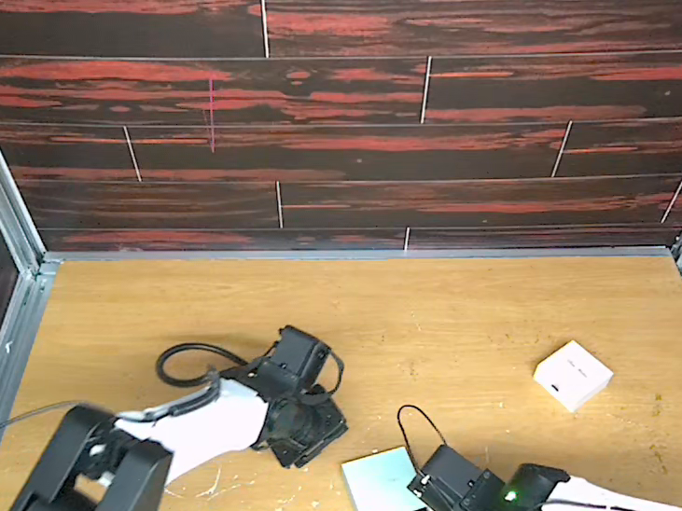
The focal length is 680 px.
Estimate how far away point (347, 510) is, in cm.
91.6
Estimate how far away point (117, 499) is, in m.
0.501
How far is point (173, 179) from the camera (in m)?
1.115
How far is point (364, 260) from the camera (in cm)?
121.4
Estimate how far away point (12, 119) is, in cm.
103.7
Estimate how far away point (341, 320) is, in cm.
113.6
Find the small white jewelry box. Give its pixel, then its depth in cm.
(572, 377), 103.0 cm
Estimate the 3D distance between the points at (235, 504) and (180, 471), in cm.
38.0
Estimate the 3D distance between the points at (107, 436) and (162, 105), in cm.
61.6
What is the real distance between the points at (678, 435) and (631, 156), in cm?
43.8
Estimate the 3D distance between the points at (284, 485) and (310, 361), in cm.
24.3
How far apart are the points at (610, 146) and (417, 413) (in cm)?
58.2
